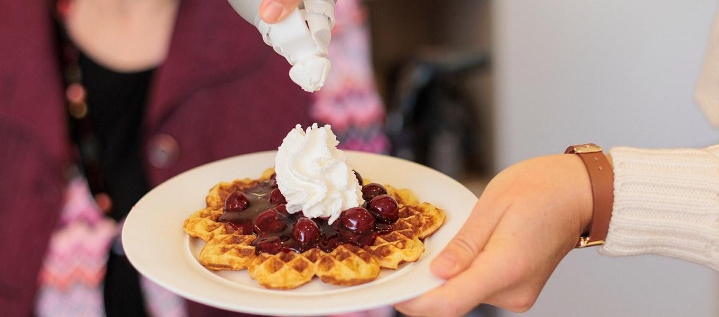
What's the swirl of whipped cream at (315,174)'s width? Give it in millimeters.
Approximately 51 mm.
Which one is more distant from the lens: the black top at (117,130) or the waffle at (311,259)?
The black top.
